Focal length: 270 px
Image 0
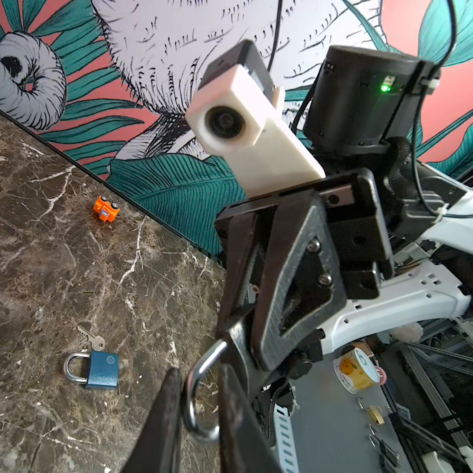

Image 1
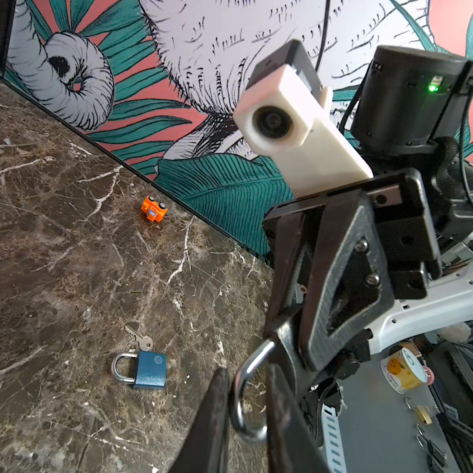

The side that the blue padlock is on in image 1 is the left.
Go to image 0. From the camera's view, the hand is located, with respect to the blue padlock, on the right.
